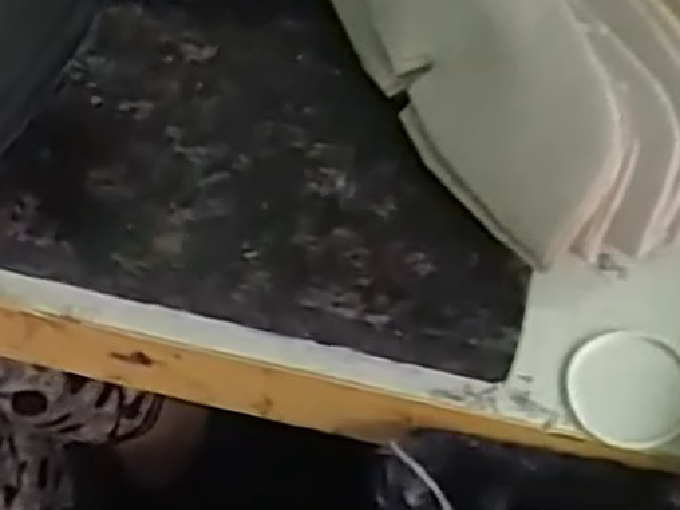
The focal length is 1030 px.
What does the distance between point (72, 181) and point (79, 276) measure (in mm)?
32

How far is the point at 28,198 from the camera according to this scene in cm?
34.1

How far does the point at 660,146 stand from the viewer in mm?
319

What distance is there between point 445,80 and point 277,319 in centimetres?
10.2

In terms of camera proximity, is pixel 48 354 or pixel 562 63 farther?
pixel 48 354

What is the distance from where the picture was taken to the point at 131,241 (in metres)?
0.331

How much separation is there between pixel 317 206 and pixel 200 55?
0.273ft

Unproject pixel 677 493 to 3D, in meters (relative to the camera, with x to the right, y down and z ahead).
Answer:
(0.107, 0.075, 0.321)

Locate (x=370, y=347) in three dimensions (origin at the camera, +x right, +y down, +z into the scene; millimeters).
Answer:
(10, 30, 330)

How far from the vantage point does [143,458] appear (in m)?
1.047

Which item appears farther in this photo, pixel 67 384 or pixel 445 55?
pixel 67 384

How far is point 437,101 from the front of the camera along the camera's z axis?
1.199ft

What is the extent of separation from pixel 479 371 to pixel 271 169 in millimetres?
98

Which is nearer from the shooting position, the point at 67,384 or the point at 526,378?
the point at 526,378

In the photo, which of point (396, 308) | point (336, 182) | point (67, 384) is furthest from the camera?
point (67, 384)

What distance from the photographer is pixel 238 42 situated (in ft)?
1.262

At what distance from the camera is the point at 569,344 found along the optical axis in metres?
0.341

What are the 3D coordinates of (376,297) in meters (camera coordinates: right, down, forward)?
(0.011, 0.013, 0.320)

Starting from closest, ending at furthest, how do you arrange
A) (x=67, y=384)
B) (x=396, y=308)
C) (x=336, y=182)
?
(x=396, y=308), (x=336, y=182), (x=67, y=384)

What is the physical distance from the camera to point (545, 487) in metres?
0.327

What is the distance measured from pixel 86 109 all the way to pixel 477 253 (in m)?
0.147

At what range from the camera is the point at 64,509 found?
2.854ft

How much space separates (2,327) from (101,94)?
0.290ft
